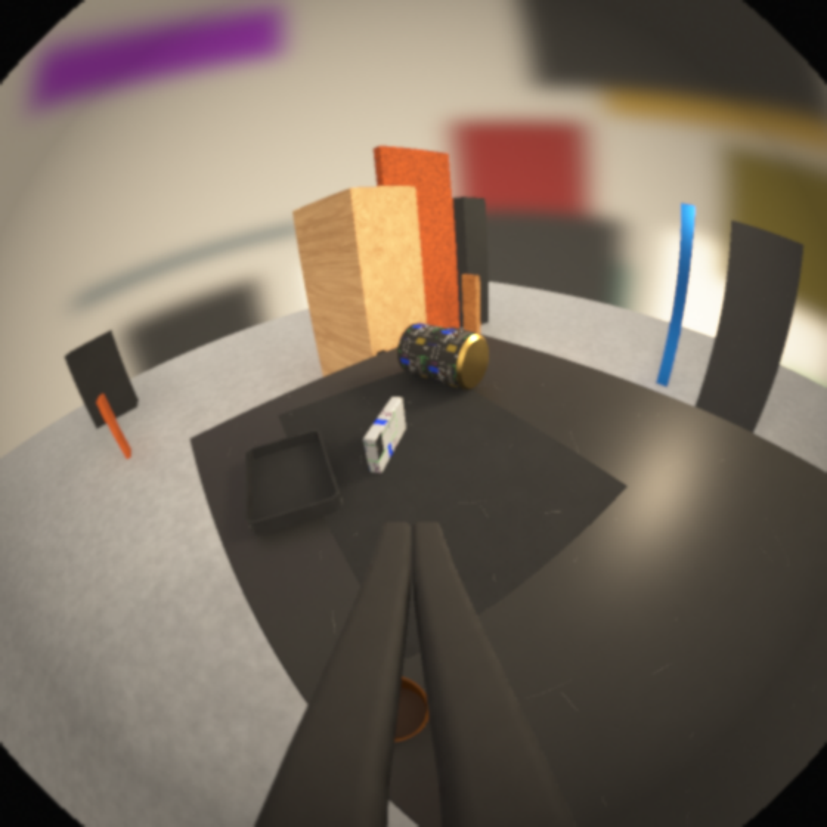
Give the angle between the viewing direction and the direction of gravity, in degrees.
58 deg.

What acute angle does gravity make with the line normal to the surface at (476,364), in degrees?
90 deg.

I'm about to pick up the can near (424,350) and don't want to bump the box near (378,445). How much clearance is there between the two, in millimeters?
84 mm.

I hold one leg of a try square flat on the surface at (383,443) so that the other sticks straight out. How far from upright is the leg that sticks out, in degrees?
90 deg.

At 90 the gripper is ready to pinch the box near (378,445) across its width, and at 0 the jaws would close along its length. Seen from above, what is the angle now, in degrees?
72 deg.

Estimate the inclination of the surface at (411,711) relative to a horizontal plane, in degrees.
0 deg.

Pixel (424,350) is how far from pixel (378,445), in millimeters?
170 mm.

